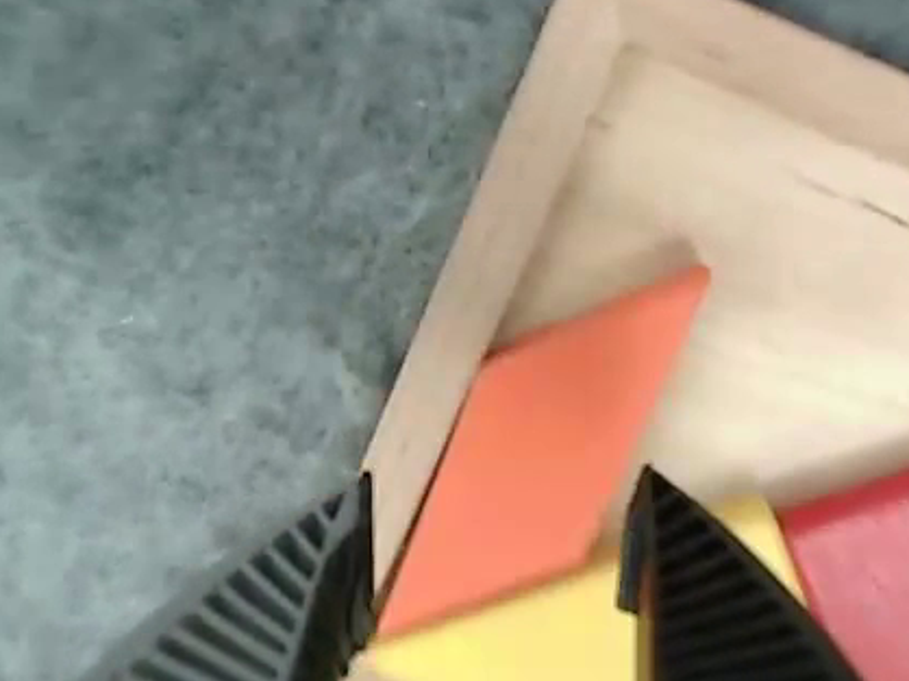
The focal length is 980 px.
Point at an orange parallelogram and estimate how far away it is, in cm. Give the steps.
Location: (546, 444)
Edge pixels: (460, 416), (620, 485)
Size in pixels = sqrt((620 - 460)^2 + (485 - 416)^2) = 174 px
Actual size: about 2.6 cm
Distance = focal length * actual size / size in pixels = 980 * 2.6 / 174 = 14.6 cm
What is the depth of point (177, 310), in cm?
15.2
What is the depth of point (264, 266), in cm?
14.9
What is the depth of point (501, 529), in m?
0.15
